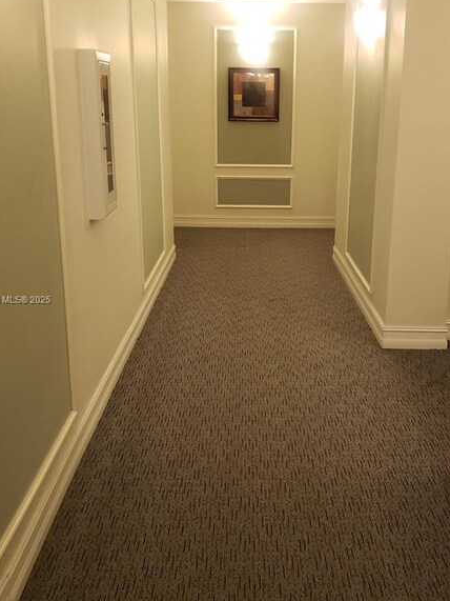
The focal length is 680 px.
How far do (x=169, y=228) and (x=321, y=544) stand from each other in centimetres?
408

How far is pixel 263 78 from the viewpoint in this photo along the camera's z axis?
292 inches

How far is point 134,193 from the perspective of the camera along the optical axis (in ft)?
13.8

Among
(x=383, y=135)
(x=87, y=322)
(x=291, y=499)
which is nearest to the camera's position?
(x=291, y=499)

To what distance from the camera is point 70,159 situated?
9.11 ft

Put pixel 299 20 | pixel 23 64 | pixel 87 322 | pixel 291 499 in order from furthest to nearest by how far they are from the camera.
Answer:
pixel 299 20, pixel 87 322, pixel 291 499, pixel 23 64

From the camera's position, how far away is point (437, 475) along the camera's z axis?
2748mm

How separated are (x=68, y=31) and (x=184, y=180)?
16.6 ft

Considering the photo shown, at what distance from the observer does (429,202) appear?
13.0 feet

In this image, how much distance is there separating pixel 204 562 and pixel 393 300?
2.34 meters

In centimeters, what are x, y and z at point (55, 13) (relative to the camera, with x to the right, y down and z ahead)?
(-63, -107, 255)

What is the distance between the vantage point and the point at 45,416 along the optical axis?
249 cm

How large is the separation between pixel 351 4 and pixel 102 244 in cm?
342

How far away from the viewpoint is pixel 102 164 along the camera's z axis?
3056mm

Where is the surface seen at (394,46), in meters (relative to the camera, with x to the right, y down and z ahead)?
(1.00, -1.49, 3.94)

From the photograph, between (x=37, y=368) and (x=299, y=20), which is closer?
(x=37, y=368)

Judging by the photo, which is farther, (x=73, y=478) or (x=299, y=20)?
(x=299, y=20)

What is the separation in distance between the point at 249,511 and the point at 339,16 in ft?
20.3

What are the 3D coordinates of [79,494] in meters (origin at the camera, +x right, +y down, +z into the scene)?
(-0.56, 0.75, 2.64)

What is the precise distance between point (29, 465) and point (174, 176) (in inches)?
229

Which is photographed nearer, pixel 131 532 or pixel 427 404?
pixel 131 532

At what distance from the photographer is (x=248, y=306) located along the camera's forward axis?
499 centimetres

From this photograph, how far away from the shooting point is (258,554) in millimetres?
2294
